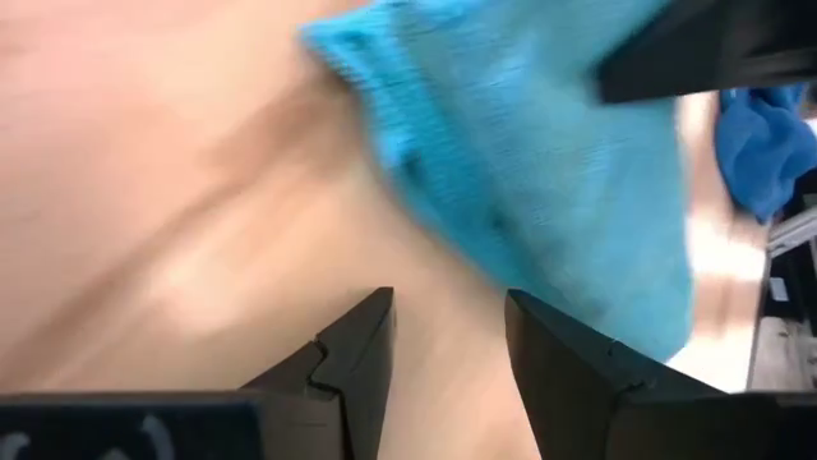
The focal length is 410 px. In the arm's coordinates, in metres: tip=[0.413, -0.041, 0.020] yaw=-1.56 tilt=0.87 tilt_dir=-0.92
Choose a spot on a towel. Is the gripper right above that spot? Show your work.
Towel: pixel (536, 166)
Where the gripper would land: (419, 304)
Offset right in the image ≈ 0.013 m
Offset up in the image ≈ 0.036 m
Image right, in the arm's axes = (cos(yaw), sin(yaw)) = (cos(-1.56), sin(-1.56)) = (0.011, -1.000)
Image up, in the arm's axes = (-sin(yaw), cos(yaw)) = (1.000, 0.011)
Move = offset right * image right + offset up * image up = 0.013 * (0.011, -1.000) + 0.036 * (1.000, 0.011) = (0.036, -0.013) m
Goal = tip + move = (0.413, -0.041) + (0.036, -0.013) = (0.449, -0.054) m
Length of the move = sqrt(0.036^2 + (-0.013)^2) = 0.038 m
Lined up (within 0.02 m)? 0.038 >= 0.02, so no
